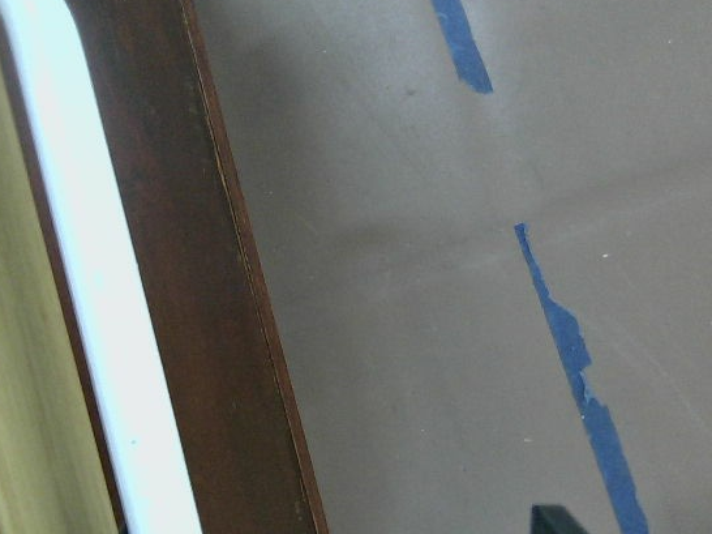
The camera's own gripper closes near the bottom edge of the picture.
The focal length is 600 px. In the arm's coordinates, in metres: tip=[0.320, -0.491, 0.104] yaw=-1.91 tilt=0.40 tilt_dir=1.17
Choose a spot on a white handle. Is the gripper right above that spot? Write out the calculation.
White handle: pixel (84, 200)
Spot straight below the gripper: (423, 425)
Gap right in the picture ≈ -0.025 m
Gap up in the picture ≈ 0.081 m
Picture right, in the arm's axes = (cos(yaw), sin(yaw)) = (cos(-1.91), sin(-1.91)) = (-0.333, -0.943)
Picture up, in the arm's axes = (-sin(yaw), cos(yaw)) = (0.943, -0.333)
Move = gap right × picture right + gap up × picture up = -0.025 × (-0.333, -0.943) + 0.081 × (0.943, -0.333) = (0.085, -0.003) m
New position = tip + move = (0.320, -0.491) + (0.085, -0.003) = (0.405, -0.494) m
Distance to move = √(0.085² + (-0.003)²) = 0.085 m
Lined up (within 0.02 m)? 0.085 ≥ 0.02, so no
